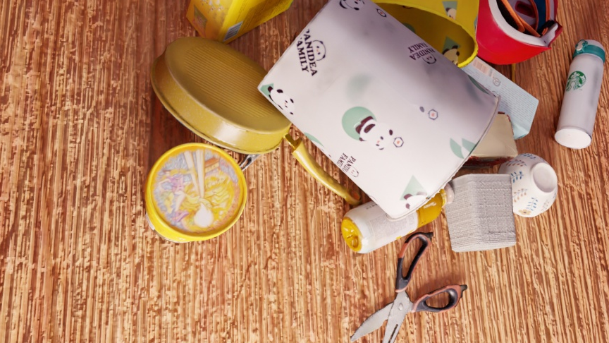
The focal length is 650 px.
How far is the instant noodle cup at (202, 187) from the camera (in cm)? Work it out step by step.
Endpoints: (144, 192), (247, 192)
True size ≈ 13.1 cm
Size in the image = 247 - 144 = 103 px
Depth = focal length · true size / size in the image = 650 · 13.1 / 103 = 82.7 cm
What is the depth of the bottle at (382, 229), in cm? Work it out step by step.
Endpoints: (343, 238), (452, 189)
True size ≈ 18.2 cm
Size in the image = √((452 - 343)² + (238 - 189)²) = 120 px
Depth = focal length · true size / size in the image = 650 · 18.2 / 120 = 98.6 cm
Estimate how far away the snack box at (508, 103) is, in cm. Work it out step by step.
Endpoints: (475, 57), (529, 131)
True size ≈ 16.3 cm
Size in the image = √((529 - 475)² + (131 - 57)²) = 92 px
Depth = focal length · true size / size in the image = 650 · 16.3 / 92 = 115.2 cm
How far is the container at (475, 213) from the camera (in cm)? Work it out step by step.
Endpoints: (480, 173), (480, 250)
True size ≈ 12.4 cm
Size in the image = 250 - 173 = 77 px
Depth = focal length · true size / size in the image = 650 · 12.4 / 77 = 104.7 cm
